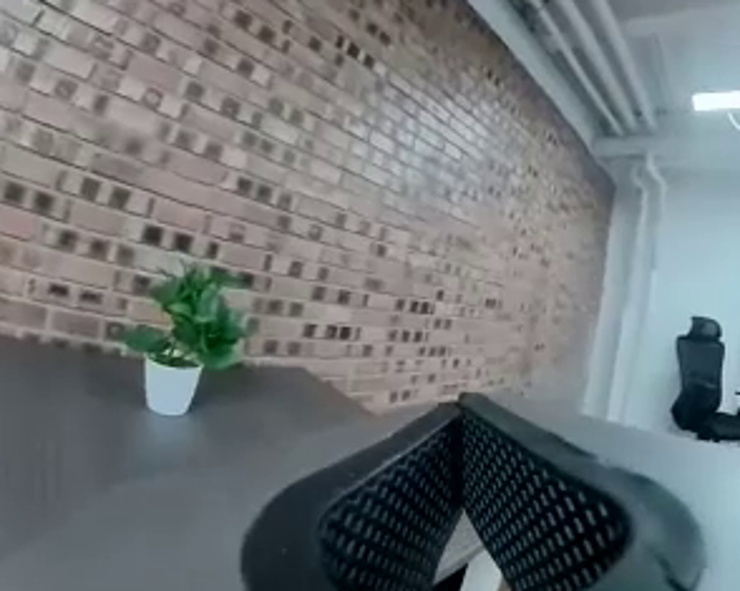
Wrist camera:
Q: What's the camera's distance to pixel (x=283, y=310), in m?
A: 1.161 meters.
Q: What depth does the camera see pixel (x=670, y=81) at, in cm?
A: 191.7 centimeters.
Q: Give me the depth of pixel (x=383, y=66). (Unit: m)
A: 1.170 meters.
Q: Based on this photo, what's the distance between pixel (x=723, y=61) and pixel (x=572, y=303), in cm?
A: 209.9 centimeters.
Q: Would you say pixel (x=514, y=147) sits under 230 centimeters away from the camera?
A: Yes.
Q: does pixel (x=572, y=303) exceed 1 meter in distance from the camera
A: Yes.
